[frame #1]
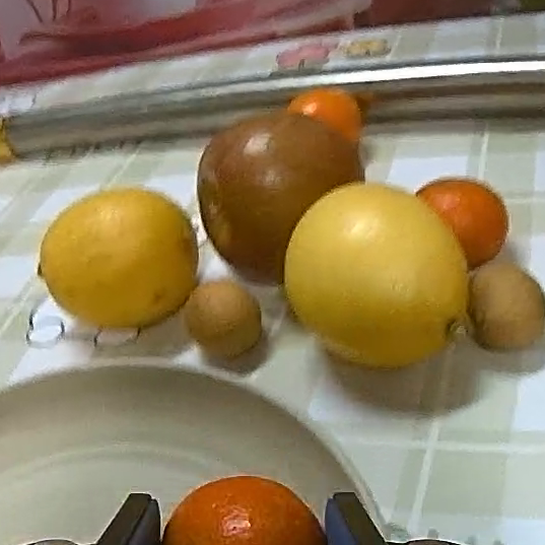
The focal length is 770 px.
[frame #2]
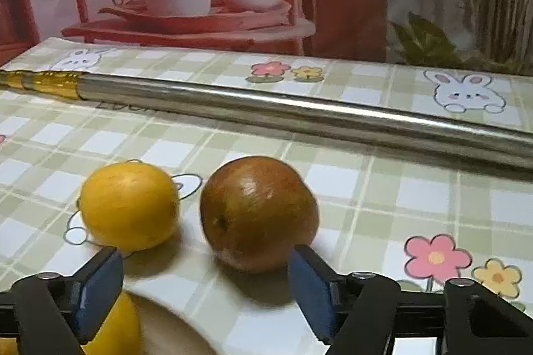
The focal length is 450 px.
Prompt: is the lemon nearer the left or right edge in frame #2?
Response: left

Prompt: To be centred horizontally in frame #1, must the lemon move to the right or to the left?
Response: right

